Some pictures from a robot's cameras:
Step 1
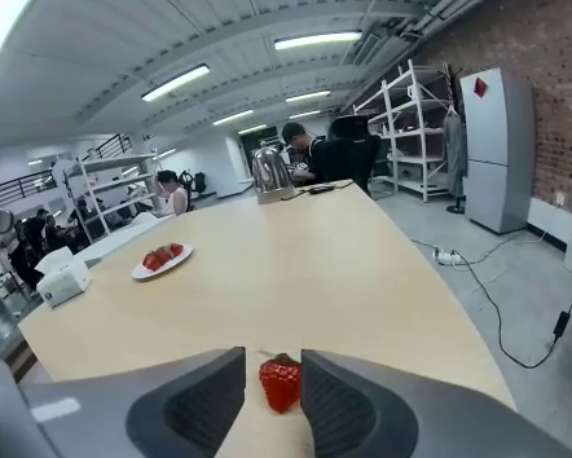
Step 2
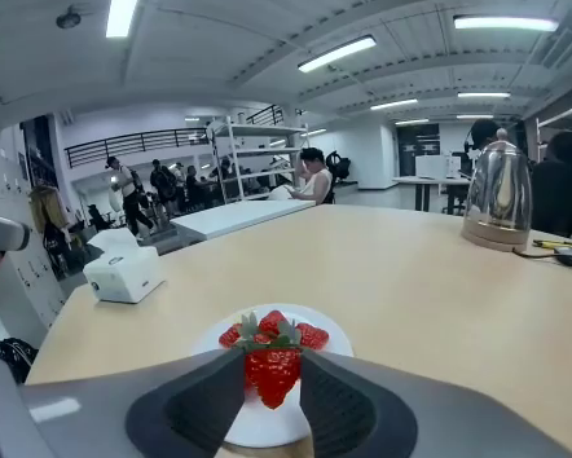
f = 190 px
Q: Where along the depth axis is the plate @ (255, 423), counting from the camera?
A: 0.092 meters
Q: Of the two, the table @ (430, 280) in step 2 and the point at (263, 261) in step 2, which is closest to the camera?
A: the table @ (430, 280) in step 2
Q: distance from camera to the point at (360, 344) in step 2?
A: 0.159 meters
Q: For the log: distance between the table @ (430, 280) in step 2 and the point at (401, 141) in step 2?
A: 6.096 meters
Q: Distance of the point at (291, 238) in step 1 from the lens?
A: 0.380 meters
